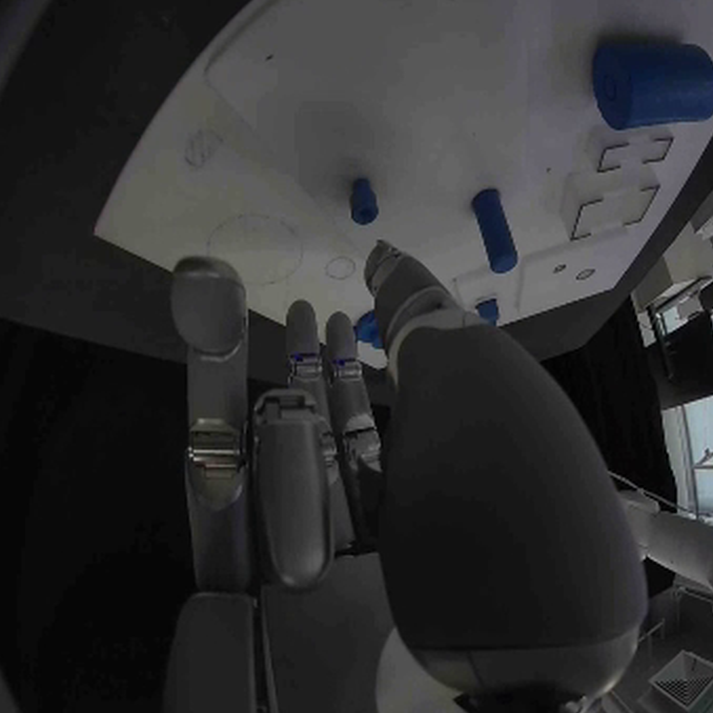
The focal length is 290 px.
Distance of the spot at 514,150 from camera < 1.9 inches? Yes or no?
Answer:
No
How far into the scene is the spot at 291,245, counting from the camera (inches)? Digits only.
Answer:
7.0
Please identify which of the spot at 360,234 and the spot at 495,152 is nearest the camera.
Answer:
spot at 495,152
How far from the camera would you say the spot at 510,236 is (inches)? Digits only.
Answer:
5.1
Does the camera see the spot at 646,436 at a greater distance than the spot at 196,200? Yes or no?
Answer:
Yes
